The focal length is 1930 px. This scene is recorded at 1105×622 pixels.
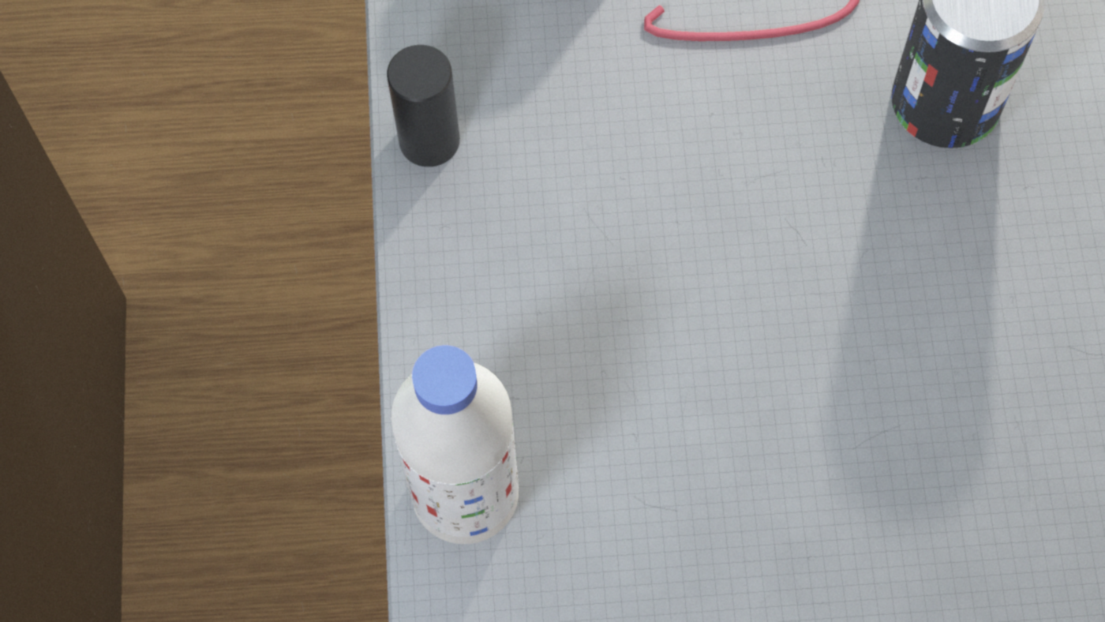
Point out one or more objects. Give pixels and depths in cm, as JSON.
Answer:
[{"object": "bottle", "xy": [456, 446], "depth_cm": 92.7}]

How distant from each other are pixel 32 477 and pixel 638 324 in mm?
760

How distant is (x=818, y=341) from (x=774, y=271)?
0.049 meters

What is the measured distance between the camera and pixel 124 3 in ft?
7.403

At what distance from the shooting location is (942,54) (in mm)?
1055

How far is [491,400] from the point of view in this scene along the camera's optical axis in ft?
3.058

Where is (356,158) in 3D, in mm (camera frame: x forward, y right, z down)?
(2175, -221, -172)

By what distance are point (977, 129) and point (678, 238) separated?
185mm

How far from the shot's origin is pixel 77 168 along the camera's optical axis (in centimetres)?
217.4

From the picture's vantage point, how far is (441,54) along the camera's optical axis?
42.56 inches

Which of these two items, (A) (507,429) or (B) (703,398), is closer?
(A) (507,429)

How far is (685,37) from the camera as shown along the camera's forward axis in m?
1.173

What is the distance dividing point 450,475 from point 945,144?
0.386 metres

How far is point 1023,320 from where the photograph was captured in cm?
110.4

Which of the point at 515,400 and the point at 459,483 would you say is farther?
the point at 515,400

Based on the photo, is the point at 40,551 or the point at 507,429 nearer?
the point at 507,429

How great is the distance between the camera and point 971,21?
3.409 ft

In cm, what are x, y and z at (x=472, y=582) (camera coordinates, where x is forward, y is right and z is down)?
(104.9, -4.4, 14.8)
